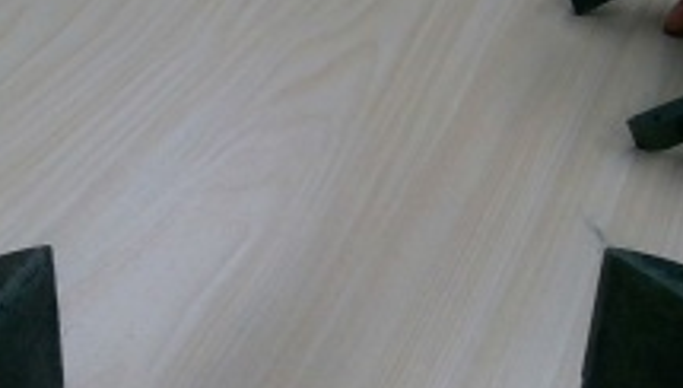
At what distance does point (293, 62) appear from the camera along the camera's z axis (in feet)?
1.051

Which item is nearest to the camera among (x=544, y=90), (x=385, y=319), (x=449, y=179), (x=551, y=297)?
(x=385, y=319)

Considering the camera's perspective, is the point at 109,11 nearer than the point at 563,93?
Yes

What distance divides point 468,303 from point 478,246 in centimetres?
2.8

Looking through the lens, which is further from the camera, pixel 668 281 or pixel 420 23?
pixel 420 23

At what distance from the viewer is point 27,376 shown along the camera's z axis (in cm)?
7.9

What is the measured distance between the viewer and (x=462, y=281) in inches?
10.71

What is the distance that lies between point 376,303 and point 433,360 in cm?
2.9

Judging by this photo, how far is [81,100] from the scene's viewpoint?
0.278 meters

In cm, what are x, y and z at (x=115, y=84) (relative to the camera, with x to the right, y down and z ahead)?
(-9.6, -4.7, 28.8)

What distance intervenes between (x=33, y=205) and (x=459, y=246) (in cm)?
16.5

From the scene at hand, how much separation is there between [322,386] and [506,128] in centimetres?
15.6

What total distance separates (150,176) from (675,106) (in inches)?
8.88

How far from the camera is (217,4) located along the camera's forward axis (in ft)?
1.087

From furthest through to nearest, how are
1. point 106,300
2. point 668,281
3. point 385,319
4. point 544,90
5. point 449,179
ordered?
point 544,90
point 449,179
point 385,319
point 106,300
point 668,281

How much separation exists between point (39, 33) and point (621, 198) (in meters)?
0.266

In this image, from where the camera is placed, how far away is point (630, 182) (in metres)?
0.326

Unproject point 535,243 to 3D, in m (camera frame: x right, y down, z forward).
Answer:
(0.078, 0.021, 0.292)

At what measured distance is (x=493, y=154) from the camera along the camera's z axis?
1.038 feet

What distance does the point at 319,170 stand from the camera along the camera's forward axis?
0.287m

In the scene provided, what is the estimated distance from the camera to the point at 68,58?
0.290 metres

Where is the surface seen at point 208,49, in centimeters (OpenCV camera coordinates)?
(-6.1, -6.5, 31.2)

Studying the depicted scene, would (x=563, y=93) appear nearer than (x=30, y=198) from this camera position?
No
